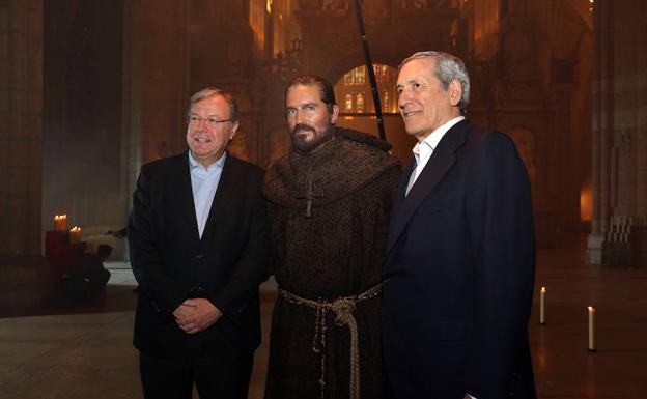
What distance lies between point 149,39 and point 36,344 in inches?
379

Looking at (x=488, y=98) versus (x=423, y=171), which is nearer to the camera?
(x=423, y=171)

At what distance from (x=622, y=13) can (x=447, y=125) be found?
49.1 ft

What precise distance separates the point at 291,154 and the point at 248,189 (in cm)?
26

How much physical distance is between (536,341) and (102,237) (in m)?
10.1

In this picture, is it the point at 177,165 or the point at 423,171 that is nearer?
the point at 423,171

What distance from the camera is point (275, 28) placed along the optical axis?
126 ft

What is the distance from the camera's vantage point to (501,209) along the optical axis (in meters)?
2.13

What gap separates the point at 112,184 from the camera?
1488cm

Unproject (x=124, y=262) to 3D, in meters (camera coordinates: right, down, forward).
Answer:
(-4.18, 1.33, 14.35)

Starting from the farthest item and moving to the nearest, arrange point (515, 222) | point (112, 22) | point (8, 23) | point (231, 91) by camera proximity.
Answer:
point (231, 91)
point (112, 22)
point (8, 23)
point (515, 222)

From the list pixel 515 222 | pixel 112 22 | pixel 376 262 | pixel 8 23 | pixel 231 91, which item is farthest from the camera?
pixel 231 91

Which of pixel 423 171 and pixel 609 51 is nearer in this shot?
pixel 423 171

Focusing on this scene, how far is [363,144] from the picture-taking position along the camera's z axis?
3166mm

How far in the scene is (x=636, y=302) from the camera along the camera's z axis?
9391 mm

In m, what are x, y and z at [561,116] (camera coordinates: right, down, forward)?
(8.85, -3.08, 25.33)

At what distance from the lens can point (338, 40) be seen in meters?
24.8

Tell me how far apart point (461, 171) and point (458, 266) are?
0.32m

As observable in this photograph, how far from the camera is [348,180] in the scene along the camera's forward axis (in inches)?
117

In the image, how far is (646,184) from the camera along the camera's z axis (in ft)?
48.5

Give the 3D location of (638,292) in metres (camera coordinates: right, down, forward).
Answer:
(4.81, 1.43, 10.41)

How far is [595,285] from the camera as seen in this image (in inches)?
444

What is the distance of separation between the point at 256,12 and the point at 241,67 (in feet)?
33.3
